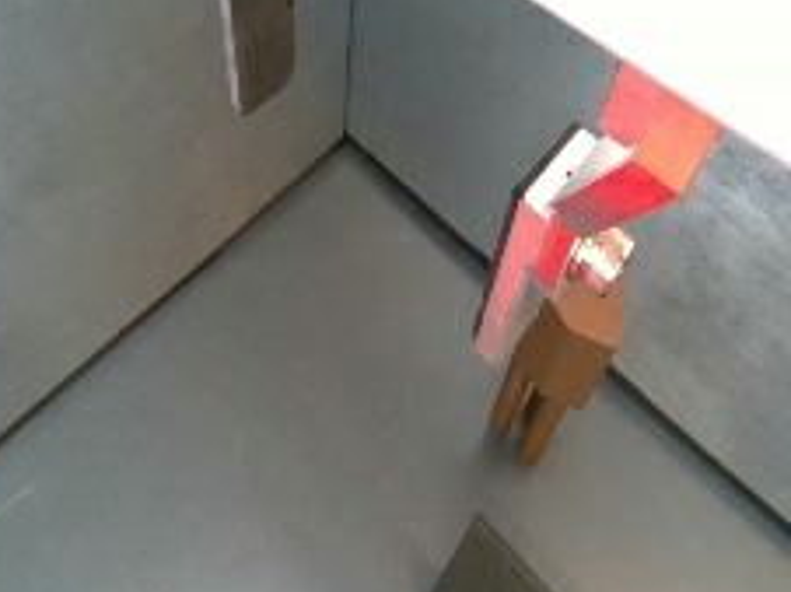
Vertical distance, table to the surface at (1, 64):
10.4 cm
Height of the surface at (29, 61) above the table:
10.1 cm
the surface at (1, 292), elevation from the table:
4.5 cm
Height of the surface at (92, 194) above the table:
5.4 cm
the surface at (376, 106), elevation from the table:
2.7 cm
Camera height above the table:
28.3 cm
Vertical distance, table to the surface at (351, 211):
0.0 cm
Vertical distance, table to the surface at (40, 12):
11.2 cm
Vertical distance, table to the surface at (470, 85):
5.6 cm
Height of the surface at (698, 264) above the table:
5.3 cm
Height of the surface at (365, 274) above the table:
0.0 cm
